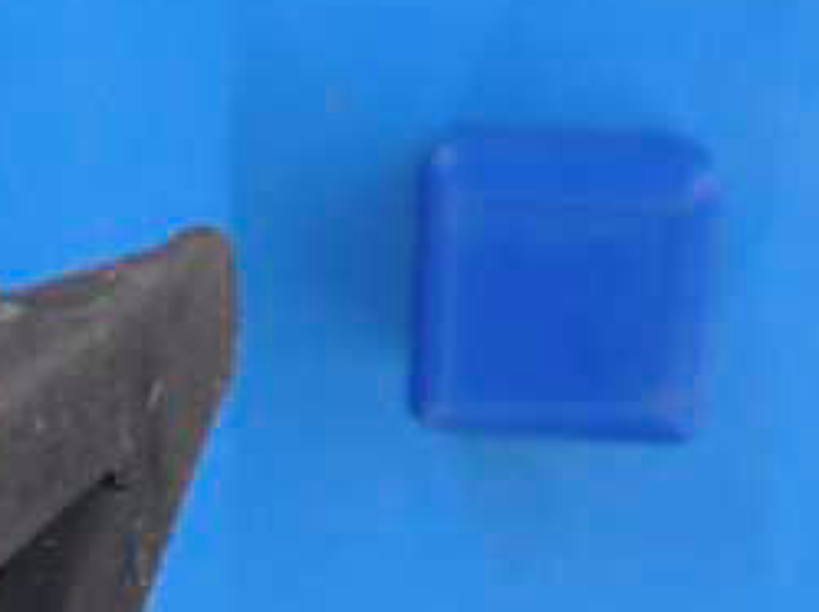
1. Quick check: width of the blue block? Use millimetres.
41 mm.
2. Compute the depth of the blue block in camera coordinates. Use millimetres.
282 mm.
